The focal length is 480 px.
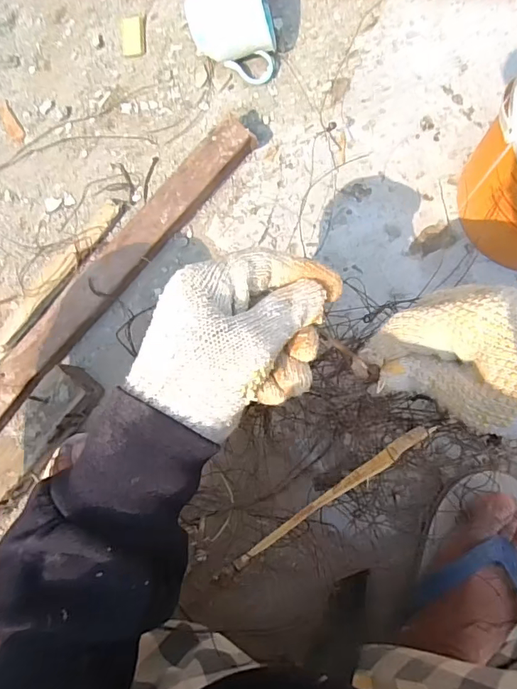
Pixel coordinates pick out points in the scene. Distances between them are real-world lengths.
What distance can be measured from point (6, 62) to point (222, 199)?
297 mm

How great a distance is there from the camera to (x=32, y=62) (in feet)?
1.743

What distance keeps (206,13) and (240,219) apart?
18.9 cm

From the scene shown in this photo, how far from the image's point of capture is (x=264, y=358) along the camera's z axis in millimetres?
224

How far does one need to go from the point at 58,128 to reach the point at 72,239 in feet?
0.409

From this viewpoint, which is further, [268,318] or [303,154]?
[303,154]

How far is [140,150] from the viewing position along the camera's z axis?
51.1 cm

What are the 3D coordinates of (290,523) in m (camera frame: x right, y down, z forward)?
(0.021, 0.118, 0.316)

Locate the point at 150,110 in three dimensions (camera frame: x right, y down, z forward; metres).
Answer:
(-0.115, -0.249, 0.510)

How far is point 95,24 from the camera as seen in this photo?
524 mm

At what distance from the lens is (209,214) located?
499mm

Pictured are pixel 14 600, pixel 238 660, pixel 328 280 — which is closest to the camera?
pixel 14 600

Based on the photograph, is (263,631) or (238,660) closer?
(238,660)

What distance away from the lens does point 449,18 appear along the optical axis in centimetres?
47.5

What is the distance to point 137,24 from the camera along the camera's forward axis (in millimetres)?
517

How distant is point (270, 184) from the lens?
1.609 feet

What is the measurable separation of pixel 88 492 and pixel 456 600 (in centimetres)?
34.4

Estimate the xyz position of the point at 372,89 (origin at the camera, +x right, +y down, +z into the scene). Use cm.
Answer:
(11.5, -25.6, 48.1)

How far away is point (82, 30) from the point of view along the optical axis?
526mm

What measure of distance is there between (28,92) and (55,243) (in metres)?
0.174

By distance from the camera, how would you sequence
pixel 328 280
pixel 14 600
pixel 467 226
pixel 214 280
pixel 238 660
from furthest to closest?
pixel 467 226 > pixel 238 660 > pixel 328 280 > pixel 214 280 > pixel 14 600

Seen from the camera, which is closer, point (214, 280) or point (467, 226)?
point (214, 280)

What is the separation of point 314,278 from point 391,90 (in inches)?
12.65
